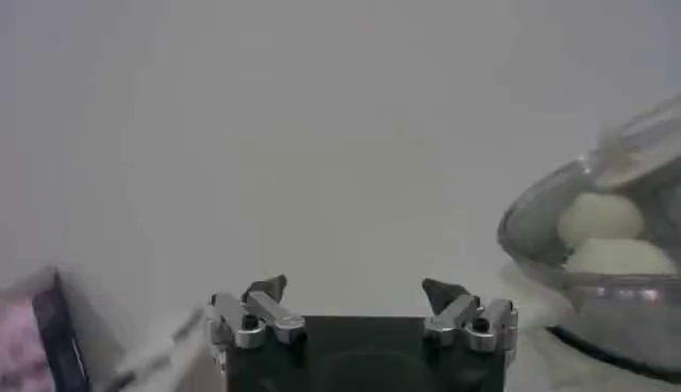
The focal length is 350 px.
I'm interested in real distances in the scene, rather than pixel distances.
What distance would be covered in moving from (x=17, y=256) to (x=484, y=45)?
1.037 m

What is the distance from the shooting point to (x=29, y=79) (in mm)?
707

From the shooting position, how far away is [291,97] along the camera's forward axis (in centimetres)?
67.2

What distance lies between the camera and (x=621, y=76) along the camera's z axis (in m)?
0.583

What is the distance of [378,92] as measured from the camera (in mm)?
657

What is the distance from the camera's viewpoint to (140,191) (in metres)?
0.718

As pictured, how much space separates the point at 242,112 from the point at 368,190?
0.289 metres

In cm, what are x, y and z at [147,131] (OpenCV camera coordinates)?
(-38.4, -13.0, 70.2)

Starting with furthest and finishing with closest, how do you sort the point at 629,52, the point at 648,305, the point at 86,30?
the point at 86,30
the point at 629,52
the point at 648,305

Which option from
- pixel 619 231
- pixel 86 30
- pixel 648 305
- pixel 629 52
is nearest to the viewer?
pixel 648 305

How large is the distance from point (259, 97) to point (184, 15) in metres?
0.205

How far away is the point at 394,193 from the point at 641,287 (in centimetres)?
48.5

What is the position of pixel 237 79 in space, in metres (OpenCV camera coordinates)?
(-0.194, -0.226, 0.676)

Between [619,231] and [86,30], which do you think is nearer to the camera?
[619,231]

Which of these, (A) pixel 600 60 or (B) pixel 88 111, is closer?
(A) pixel 600 60

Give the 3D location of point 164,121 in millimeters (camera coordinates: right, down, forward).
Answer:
(-347, -149, 698)

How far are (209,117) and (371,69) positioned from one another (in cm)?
32.9

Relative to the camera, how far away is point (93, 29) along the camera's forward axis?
0.674m

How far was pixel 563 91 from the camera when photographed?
2.001 feet

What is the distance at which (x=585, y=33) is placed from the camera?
58.4 cm

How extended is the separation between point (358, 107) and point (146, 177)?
17.78 inches

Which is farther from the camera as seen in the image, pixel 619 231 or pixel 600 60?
pixel 600 60

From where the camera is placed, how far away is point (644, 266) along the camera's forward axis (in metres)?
0.267
